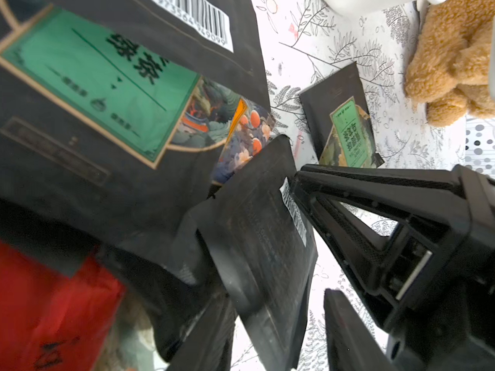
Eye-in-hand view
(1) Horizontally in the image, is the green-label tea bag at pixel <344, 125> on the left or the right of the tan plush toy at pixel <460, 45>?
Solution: left
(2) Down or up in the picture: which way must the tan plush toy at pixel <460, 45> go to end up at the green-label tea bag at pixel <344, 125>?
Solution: down
